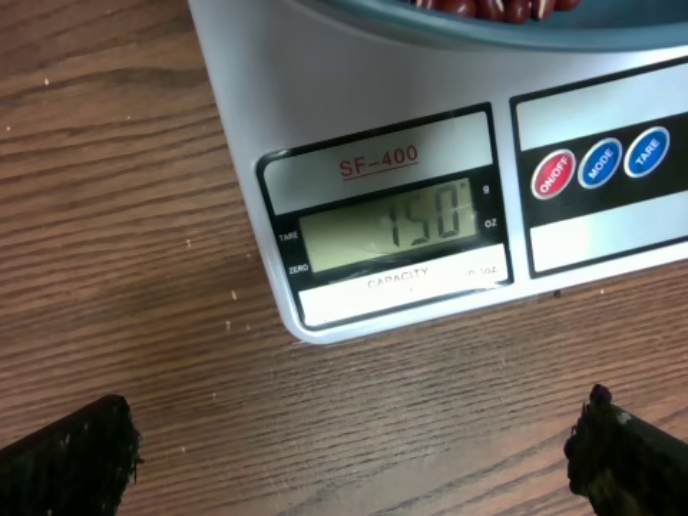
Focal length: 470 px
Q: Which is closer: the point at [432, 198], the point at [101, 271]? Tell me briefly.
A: The point at [432, 198] is closer to the camera.
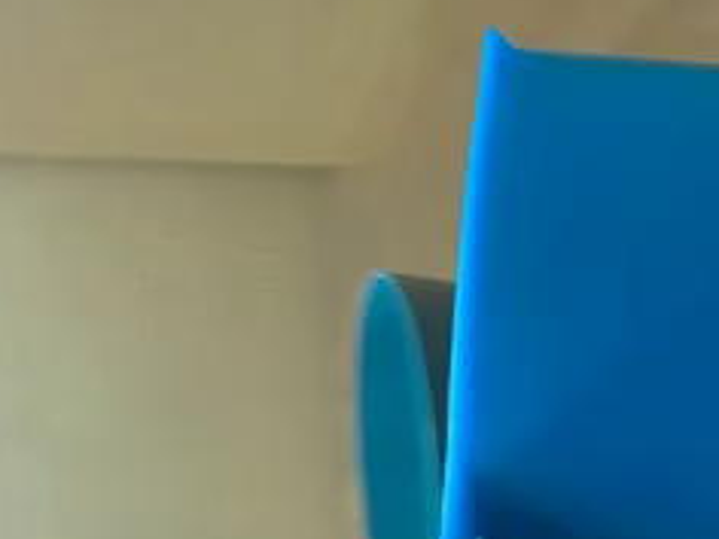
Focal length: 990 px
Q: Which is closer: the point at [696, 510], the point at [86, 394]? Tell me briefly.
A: The point at [696, 510] is closer to the camera.
